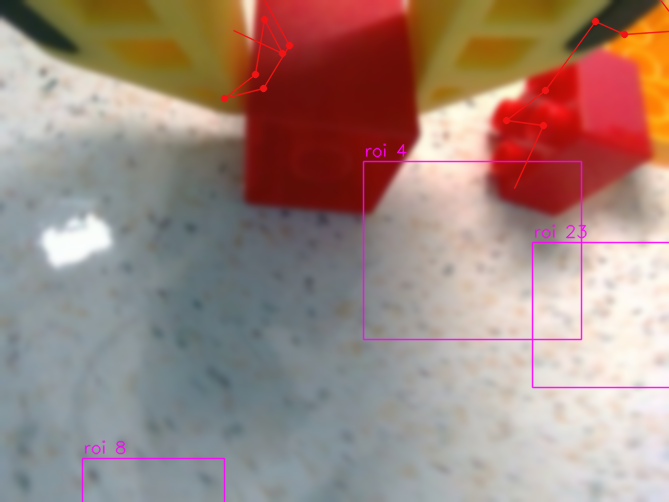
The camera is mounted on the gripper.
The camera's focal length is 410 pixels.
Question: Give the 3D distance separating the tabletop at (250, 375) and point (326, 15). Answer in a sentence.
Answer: The distance is about 0.074 metres.

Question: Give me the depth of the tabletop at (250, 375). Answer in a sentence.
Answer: It's about 0.084 metres away.

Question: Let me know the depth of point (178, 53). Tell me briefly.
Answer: Maybe 0.070 metres.

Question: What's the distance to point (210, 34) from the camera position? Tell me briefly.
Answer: Approximately 0.064 metres.

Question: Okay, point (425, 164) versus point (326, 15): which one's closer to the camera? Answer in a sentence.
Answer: The closer one is point (326, 15).

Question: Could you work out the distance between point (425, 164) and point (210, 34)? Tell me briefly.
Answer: Best guess: 0.070 metres.

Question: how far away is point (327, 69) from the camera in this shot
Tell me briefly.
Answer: Roughly 0.075 metres.

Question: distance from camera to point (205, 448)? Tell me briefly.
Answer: Roughly 0.077 metres from the viewpoint.

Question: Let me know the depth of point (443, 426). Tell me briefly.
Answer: Somewhere near 0.089 metres.

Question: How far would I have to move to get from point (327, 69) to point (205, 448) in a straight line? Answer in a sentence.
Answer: It comes to 0.074 metres.

